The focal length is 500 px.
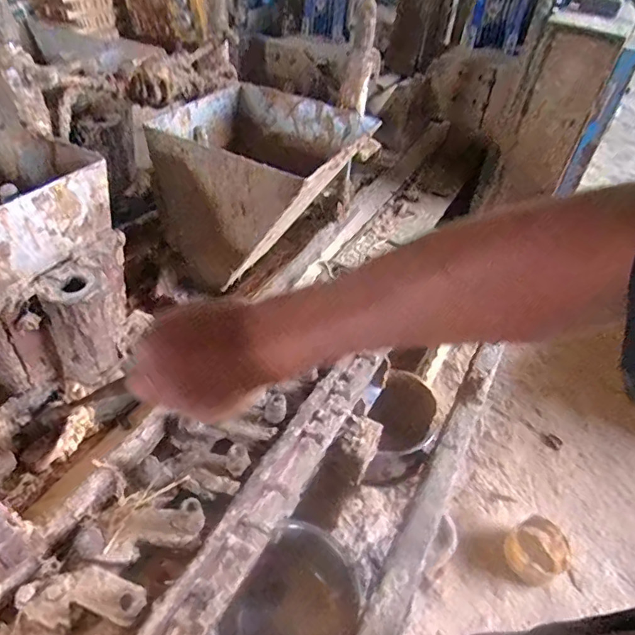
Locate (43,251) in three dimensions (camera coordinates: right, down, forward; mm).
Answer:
(-260, -62, 474)

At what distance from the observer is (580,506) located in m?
1.62

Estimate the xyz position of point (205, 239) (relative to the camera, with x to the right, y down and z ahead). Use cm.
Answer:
(-14.8, -10.2, 65.9)

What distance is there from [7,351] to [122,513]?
185 mm

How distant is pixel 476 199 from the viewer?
3.365 ft

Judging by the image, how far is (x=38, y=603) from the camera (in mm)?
388

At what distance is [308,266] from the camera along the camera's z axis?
0.78 m

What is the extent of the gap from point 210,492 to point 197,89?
1.866 feet

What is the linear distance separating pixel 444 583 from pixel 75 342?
1.31 metres

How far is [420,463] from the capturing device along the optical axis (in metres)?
0.81

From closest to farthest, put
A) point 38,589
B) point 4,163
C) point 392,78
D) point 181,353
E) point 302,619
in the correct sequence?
point 181,353 < point 38,589 < point 4,163 < point 302,619 < point 392,78

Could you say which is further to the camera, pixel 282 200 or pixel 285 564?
pixel 285 564

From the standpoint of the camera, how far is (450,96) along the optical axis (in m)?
1.02

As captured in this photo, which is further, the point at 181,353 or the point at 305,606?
the point at 305,606

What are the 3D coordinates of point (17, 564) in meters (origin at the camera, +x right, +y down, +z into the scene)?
(-0.240, 0.197, 0.399)

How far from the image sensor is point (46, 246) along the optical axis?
1.560ft

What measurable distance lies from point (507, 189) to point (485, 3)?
40.4 cm

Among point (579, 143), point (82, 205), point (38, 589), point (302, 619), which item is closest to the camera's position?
point (38, 589)

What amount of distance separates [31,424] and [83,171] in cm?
26.6

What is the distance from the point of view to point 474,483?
1634mm

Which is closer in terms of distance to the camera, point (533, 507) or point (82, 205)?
point (82, 205)

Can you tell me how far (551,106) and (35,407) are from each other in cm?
93.4

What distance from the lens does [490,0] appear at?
3.378 feet
